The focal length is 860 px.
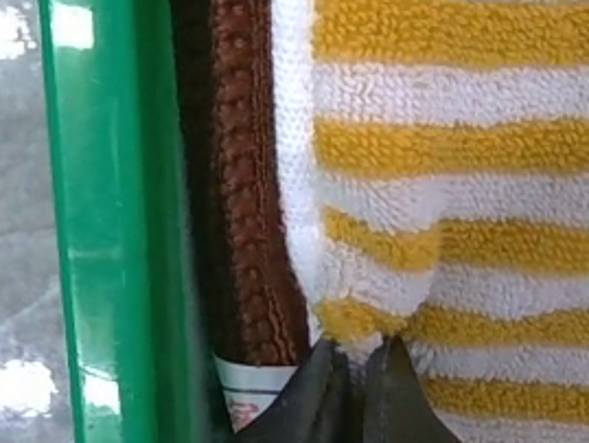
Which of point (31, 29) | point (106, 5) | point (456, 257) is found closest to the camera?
point (106, 5)

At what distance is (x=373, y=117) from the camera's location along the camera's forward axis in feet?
0.424

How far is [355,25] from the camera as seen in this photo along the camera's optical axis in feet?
0.422

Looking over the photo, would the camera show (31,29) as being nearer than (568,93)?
No

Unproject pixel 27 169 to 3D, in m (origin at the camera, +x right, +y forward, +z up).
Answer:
(-0.051, 0.174, 0.010)

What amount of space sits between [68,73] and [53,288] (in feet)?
0.239

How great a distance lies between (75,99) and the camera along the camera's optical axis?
11.8 cm

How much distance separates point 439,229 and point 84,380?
58 mm

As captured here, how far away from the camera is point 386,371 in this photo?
0.121m

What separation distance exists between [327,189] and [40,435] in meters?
0.095

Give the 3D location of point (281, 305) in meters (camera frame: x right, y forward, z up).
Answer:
(-0.002, 0.144, -0.014)

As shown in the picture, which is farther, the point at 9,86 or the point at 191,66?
the point at 9,86

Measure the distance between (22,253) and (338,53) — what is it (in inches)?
3.29

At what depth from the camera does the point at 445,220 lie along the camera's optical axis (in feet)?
0.443

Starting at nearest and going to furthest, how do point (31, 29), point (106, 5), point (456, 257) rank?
point (106, 5)
point (456, 257)
point (31, 29)

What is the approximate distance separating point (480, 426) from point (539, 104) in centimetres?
5.6

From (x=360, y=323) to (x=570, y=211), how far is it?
0.128ft

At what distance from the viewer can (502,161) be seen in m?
0.135

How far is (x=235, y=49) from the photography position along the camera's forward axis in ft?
0.454

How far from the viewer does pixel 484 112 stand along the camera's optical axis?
0.132 m

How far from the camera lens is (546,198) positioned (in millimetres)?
137

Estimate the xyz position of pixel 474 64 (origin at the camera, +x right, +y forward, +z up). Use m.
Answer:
(0.028, 0.131, 0.024)

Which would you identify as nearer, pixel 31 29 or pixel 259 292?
pixel 259 292
